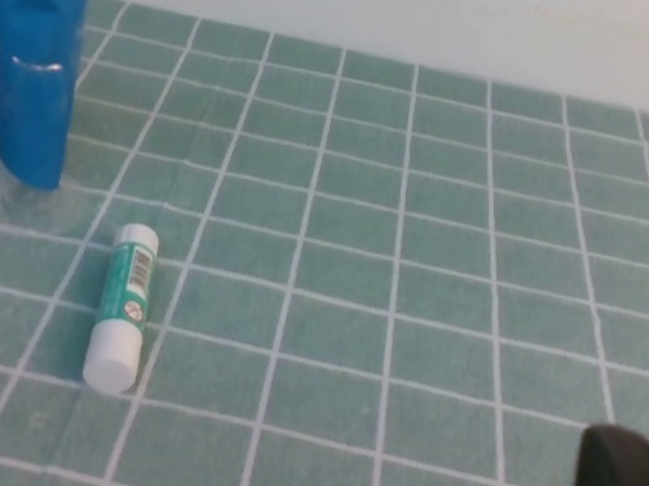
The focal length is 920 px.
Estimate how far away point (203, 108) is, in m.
0.526
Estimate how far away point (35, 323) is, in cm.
38.2
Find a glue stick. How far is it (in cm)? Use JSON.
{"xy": [110, 369], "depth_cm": 35.4}
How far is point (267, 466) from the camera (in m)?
0.349
